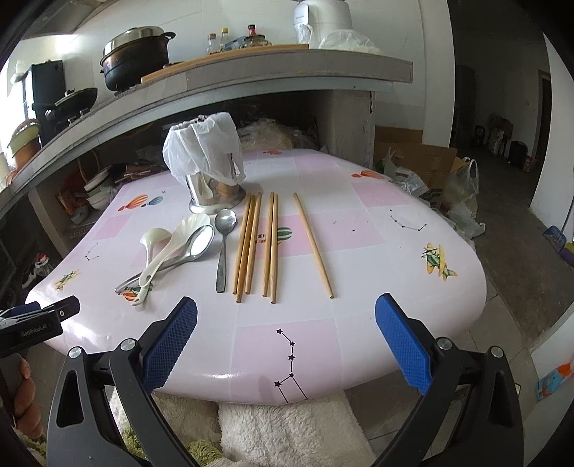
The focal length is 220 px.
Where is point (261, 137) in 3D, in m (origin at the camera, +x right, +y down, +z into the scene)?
(-0.072, -0.313, 0.638)

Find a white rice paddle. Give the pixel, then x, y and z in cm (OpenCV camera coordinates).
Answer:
(190, 224), at (-16.4, -2.3, 36.2)

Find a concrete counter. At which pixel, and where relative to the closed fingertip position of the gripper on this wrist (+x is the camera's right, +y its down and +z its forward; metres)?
[250, 71], offset (-0.080, -0.429, 0.282)

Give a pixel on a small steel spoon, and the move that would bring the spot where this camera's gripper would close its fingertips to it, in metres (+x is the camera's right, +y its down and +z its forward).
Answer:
(225, 233), offset (-0.093, -0.043, 0.207)

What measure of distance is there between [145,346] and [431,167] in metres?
1.16

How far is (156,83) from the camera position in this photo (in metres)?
0.39

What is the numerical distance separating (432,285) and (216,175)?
355 mm

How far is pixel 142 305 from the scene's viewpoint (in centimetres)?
22.4

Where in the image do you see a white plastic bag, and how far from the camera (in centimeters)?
(201, 150), 31.5 centimeters

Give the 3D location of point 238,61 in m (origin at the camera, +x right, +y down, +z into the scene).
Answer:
(-0.109, -0.414, 0.392)

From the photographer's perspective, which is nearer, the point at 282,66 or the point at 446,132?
the point at 282,66

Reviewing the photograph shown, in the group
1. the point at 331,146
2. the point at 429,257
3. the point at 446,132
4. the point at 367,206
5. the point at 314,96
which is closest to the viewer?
the point at 429,257

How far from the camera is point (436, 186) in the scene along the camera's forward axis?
0.93 metres

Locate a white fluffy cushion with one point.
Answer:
[287,431]

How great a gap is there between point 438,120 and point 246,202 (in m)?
1.40

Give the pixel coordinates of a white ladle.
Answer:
(153, 238)

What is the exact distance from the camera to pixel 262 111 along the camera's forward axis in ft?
2.98

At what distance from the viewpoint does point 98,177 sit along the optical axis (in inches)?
27.66

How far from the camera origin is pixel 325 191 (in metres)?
0.41

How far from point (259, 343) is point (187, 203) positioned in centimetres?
34.9

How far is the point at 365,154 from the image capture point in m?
0.62

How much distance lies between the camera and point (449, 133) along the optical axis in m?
1.06

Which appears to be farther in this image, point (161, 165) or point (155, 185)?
point (161, 165)
